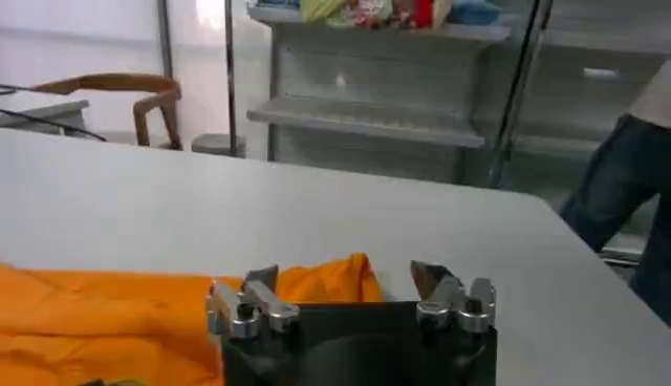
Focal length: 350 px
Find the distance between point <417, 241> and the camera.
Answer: 44.0 cm.
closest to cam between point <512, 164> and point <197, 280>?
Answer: Point <197, 280>.
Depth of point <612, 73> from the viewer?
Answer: 102.1 cm.
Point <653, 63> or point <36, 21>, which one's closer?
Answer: Point <653, 63>.
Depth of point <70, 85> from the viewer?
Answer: 163.7 cm.
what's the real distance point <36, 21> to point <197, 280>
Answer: 253.3 cm.
